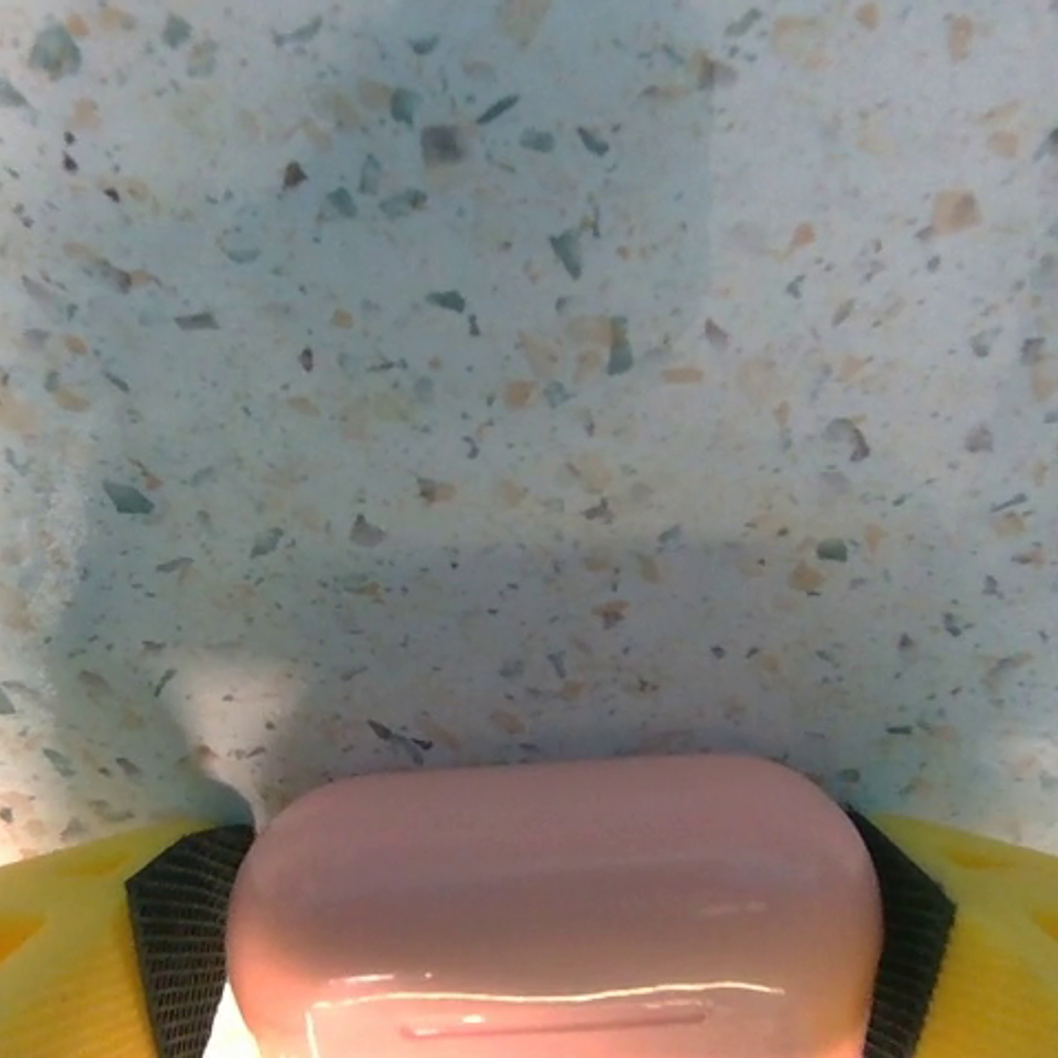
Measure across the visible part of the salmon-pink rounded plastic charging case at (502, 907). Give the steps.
Physical size ≈ 5.7 cm
Edges: (232, 907), (878, 907)
Apparent size = 878 - 232 = 646 px
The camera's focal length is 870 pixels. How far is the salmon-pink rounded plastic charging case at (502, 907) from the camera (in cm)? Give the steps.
Depth = focal length * physical size / apparent size = 870 * 5.7 / 646 = 7.7 cm
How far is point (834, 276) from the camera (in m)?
0.070
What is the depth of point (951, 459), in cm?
7.6
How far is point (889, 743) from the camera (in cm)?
8.7
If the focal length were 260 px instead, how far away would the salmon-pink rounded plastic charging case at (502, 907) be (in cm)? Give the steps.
Depth = focal length * physical size / apparent size = 260 * 5.7 / 646 = 2.3 cm
